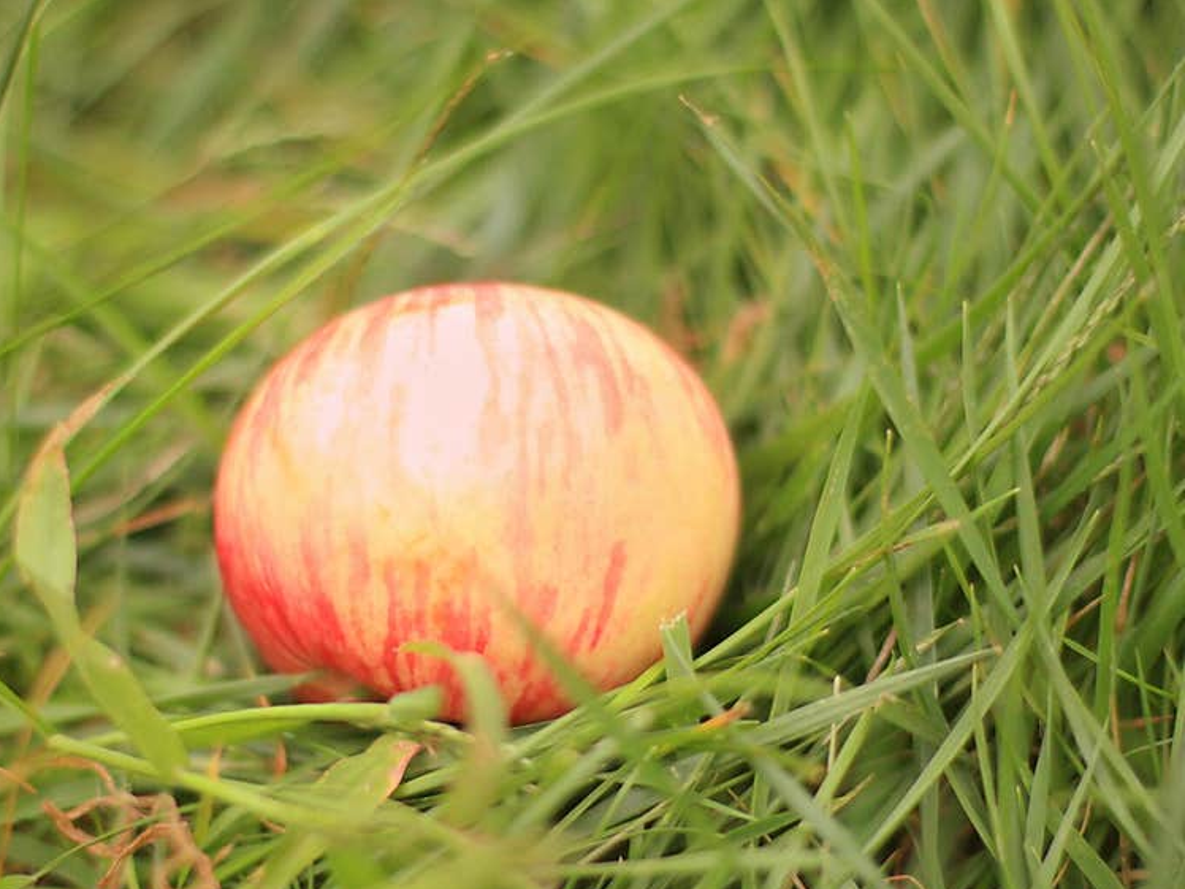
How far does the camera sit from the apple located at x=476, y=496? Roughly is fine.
approx. 24 cm
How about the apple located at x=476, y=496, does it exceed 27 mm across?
yes
